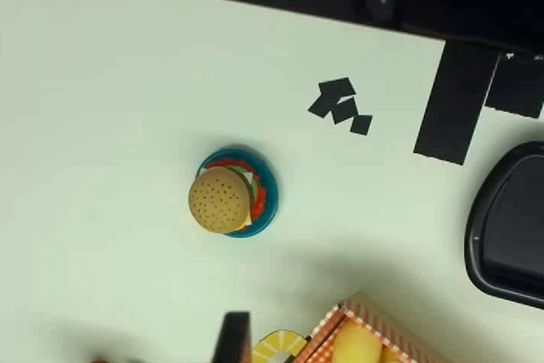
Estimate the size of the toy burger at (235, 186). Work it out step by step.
True span ≈ 9.5 cm
Opposite edges: (224, 233), (245, 150)
Span in pixels = sqrt((245 - 224)^2 + (233 - 150)^2) = 86 px
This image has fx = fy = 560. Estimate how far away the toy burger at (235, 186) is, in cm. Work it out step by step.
Distance = focal length * true span / span in pixels = 560 * 9.5 / 86 = 61.9 cm
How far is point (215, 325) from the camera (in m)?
0.699
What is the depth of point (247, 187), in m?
0.576
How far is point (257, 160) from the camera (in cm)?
60.6
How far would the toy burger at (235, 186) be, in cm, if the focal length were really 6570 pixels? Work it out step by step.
Distance = focal length * true span / span in pixels = 6570 * 9.5 / 86 = 725.8 cm
